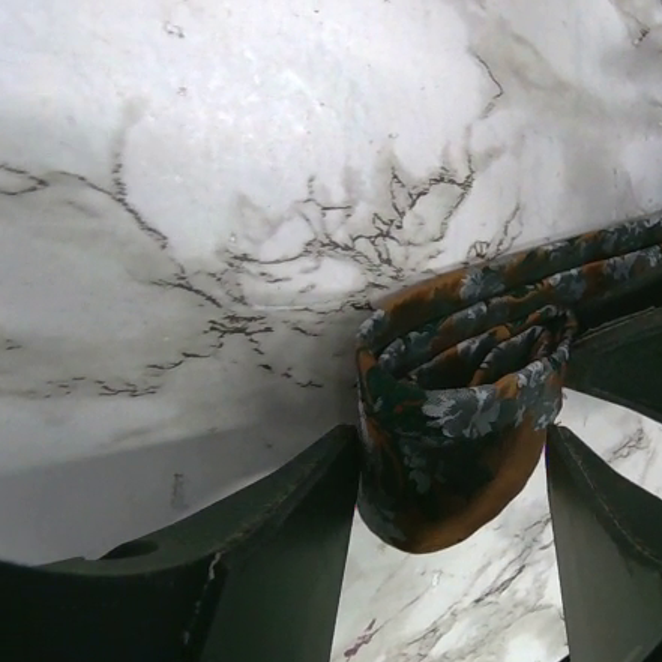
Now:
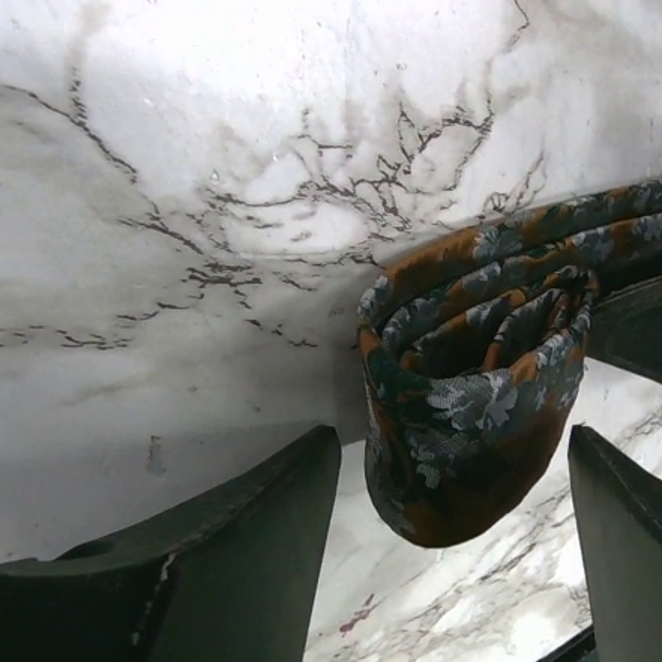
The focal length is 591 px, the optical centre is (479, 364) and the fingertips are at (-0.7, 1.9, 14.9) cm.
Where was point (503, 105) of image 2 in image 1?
[482, 164]
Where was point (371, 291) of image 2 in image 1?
[369, 321]
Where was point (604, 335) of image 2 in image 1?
[582, 369]
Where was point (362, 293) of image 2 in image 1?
[361, 323]
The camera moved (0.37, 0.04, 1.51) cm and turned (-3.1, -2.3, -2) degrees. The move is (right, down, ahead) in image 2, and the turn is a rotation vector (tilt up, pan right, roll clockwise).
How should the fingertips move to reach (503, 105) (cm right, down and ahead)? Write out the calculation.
Match in image 1: (482, 164)
Lens distortion: small
With the camera's turn undone = (482, 164) rotated by (3.1, 2.3, 2) degrees = (514, 128)
Disparity in y = 128 - 105 = 23 px
Pixels from centre = 128 - 364 = -236 px
Depth = (focal length * move down - pixels from centre * move ahead) / disparity = (591 * 0.04 - (-236) * 1.51) / 23 = (23.64 - (-356.36)) / 23 = 380 / 23 = 16.5 cm
Right of the camera = (x - centre x) * depth / focal length = (503 - 479) * 16.5 / 591 = 0.7 cm
Down from the camera = (y - centre y) * depth / focal length = (105 - 364) * 16.5 / 591 = -7.2 cm
Offset = (right, down, depth) - fingertips = (0.7, -7.2, 16.5) - (-0.7, 1.9, 14.9) = (1.4, -9.1, 1.6) cm
Between the fingers? no
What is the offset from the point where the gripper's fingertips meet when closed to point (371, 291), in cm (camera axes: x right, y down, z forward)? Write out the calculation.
Match in image 1: (369, 321)
Lens distortion: small
With the camera's turn undone = (369, 321) rotated by (3.1, 2.3, 2) degrees = (395, 286)
Disparity in x = 395 - 371 = 24 px
Pixels from centre = 395 - 479 = -84 px
Depth = (focal length * move right - pixels from centre * move ahead) / disparity = (591 * 0.37 - (-84) * 1.51) / 24 = (218.67 - (-126.84)) / 24 = 345.51 / 24 = 14.4 cm
Right of the camera = (x - centre x) * depth / focal length = (371 - 479) * 14.4 / 591 = -2.6 cm
Down from the camera = (y - centre y) * depth / focal length = (291 - 364) * 14.4 / 591 = -1.8 cm
Offset = (right, down, depth) - fingertips = (-2.6, -1.8, 14.4) - (-0.7, 1.9, 14.9) = (-1.9, -3.7, -0.5) cm
Between the fingers? no
